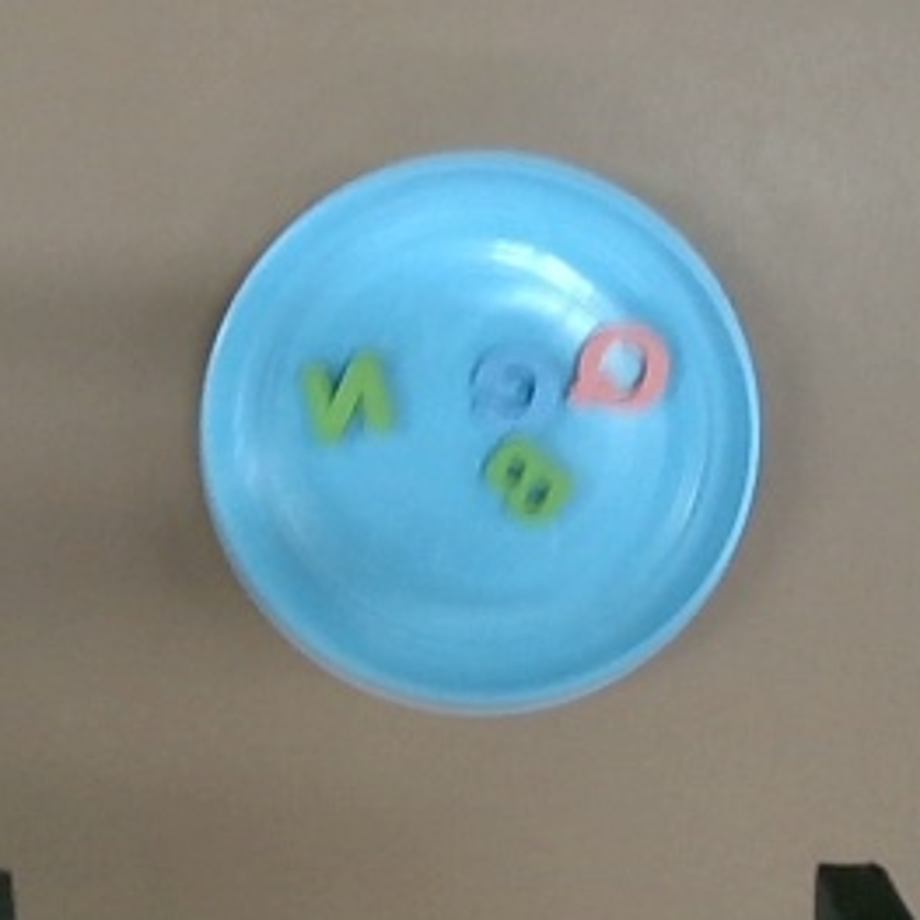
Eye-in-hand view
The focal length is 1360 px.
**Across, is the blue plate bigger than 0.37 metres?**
nope

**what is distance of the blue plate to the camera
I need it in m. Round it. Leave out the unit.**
0.50

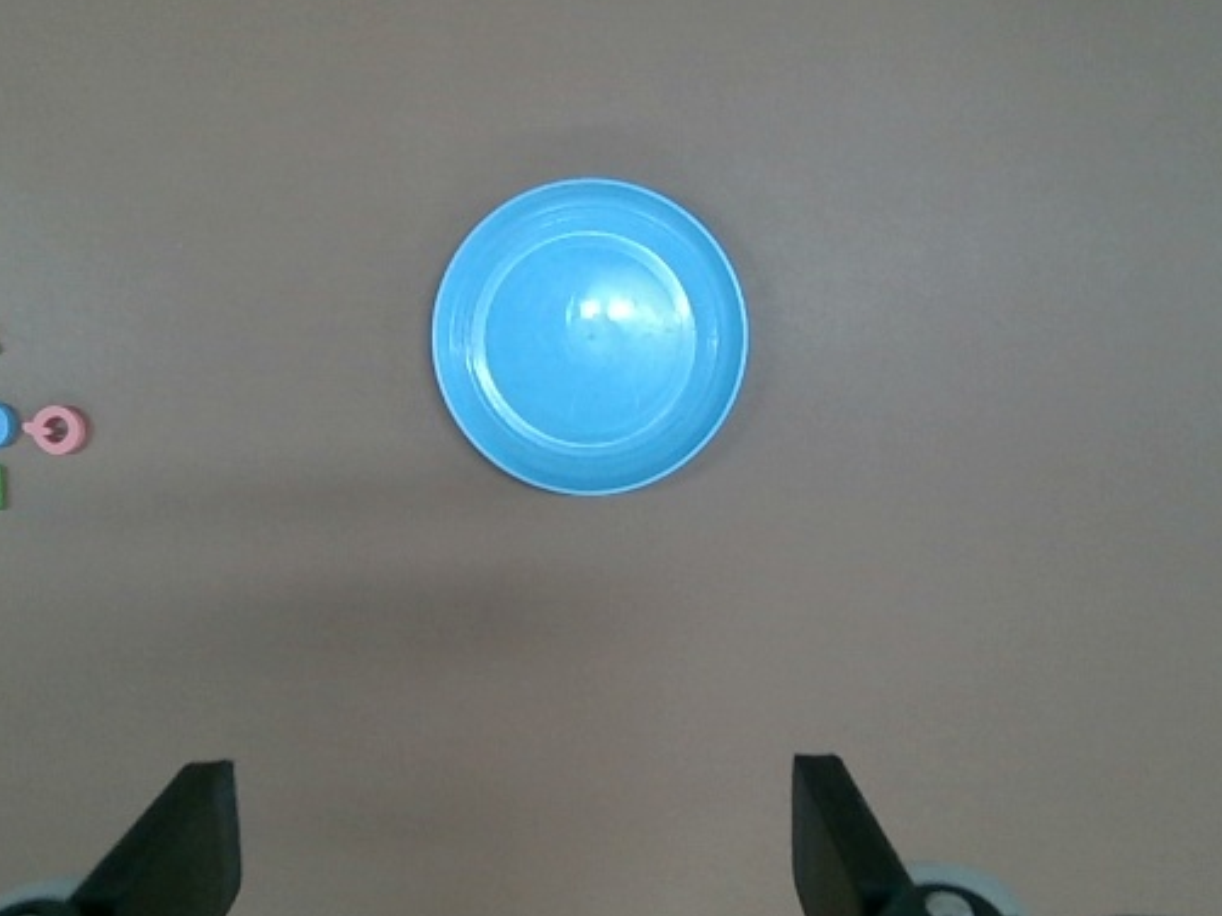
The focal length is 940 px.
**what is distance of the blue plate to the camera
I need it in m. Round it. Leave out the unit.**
0.61

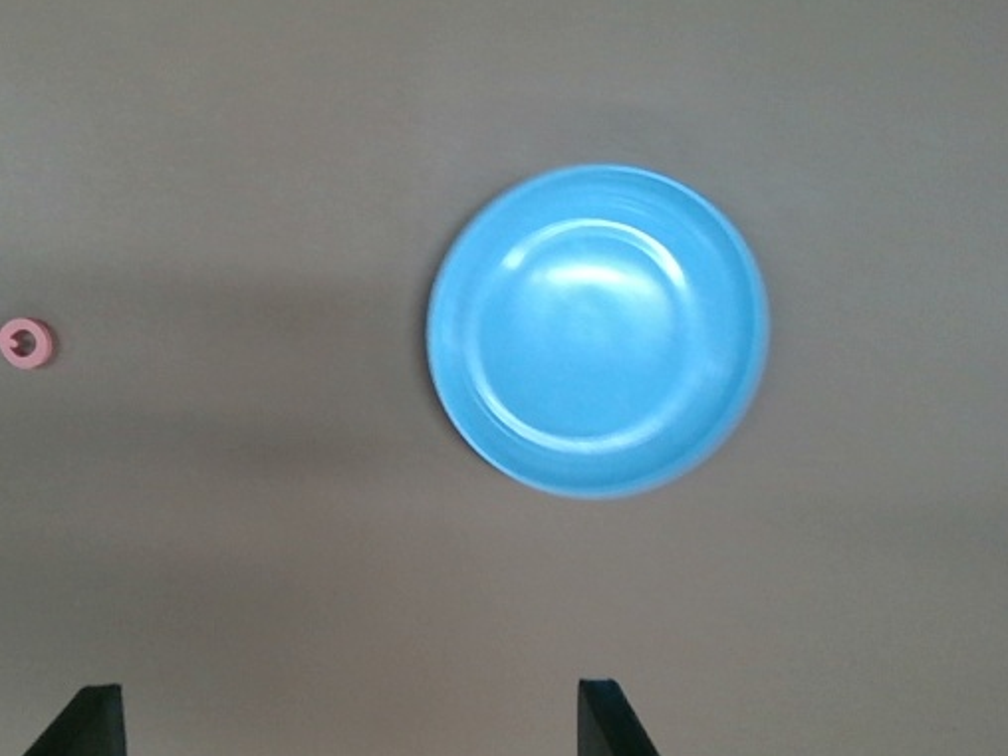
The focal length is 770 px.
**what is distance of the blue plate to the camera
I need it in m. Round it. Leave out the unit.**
0.47

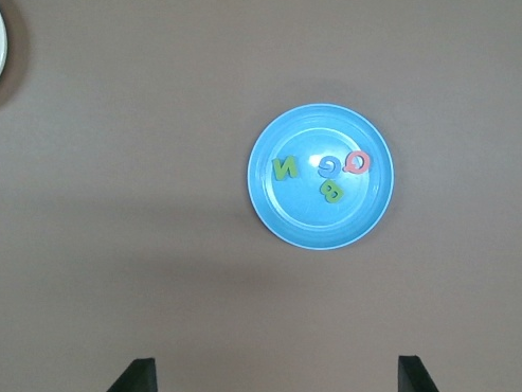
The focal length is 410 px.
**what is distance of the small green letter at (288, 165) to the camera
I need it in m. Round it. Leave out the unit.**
0.57

